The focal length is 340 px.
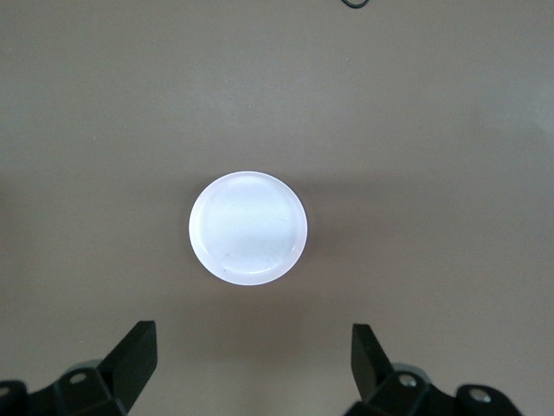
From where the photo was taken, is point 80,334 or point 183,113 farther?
point 80,334

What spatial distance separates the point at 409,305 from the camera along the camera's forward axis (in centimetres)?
58.1

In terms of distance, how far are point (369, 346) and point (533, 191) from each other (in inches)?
22.88

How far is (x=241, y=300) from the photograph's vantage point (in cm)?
57.1

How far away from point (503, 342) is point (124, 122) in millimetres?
746

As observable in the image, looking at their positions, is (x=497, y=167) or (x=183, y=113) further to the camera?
(x=497, y=167)

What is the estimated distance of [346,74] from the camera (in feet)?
1.65

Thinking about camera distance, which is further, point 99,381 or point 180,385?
point 180,385

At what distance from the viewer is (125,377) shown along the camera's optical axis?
0.396ft

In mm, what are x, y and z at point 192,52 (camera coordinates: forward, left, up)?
(489, 127, 231)

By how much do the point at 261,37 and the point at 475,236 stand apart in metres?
0.47

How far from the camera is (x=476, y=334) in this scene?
0.59 m

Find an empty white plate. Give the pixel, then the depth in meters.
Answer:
(248,226), 0.540 meters

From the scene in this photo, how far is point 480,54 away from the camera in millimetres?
503

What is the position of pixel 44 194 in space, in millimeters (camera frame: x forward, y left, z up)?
(524, 370, 23)

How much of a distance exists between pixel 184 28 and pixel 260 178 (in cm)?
24.4

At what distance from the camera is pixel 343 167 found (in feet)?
1.74

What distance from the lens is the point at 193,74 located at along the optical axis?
1.626ft
